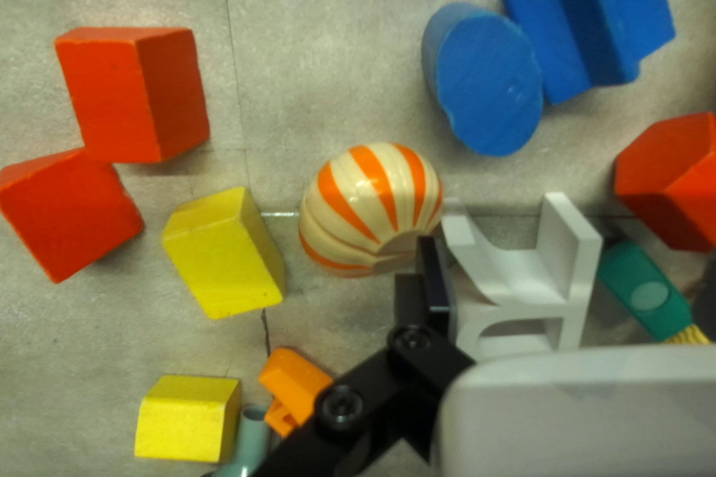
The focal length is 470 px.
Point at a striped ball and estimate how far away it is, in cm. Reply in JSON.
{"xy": [372, 201], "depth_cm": 15.4}
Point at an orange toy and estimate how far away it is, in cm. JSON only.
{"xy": [127, 65], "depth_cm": 14.6}
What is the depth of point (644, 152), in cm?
18.3
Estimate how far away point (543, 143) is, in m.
0.193
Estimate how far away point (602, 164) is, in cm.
19.8
